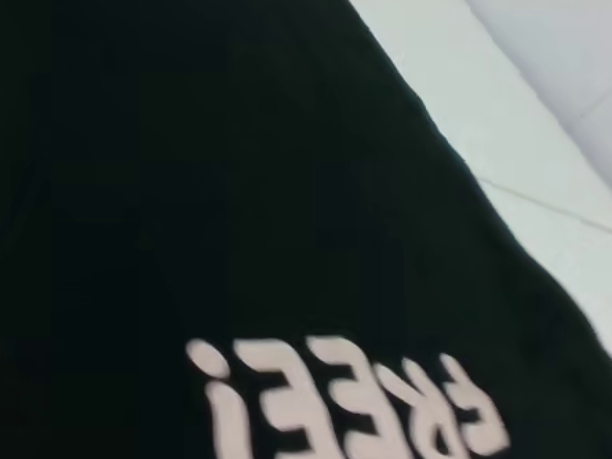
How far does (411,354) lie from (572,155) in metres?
0.604

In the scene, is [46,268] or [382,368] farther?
[382,368]

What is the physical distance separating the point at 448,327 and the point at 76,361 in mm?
216

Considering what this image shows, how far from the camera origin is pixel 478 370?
38.4cm

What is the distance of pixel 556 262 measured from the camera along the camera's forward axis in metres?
0.596

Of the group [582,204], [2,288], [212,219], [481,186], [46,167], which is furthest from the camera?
[582,204]

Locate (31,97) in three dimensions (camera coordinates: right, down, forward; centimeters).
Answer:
(-9.2, -4.4, 28.4)

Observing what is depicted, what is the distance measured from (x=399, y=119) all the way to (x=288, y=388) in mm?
301

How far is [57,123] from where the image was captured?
0.285 meters

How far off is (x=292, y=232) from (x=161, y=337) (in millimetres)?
112

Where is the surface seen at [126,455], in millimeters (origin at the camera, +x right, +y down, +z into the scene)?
(-44, 55, 207)

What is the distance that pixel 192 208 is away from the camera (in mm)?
307

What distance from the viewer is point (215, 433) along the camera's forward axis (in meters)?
0.235

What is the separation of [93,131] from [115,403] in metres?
0.116

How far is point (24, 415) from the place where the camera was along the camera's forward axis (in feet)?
0.632

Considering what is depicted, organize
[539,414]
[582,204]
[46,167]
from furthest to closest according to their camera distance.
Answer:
[582,204], [539,414], [46,167]

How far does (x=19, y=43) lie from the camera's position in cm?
30.3

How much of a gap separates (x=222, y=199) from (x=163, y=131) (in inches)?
1.40

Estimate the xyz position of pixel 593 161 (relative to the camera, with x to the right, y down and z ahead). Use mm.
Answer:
(318, -75, 934)

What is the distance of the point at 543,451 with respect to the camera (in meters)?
0.377

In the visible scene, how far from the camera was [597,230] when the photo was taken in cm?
75.1

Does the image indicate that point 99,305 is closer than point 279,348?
Yes
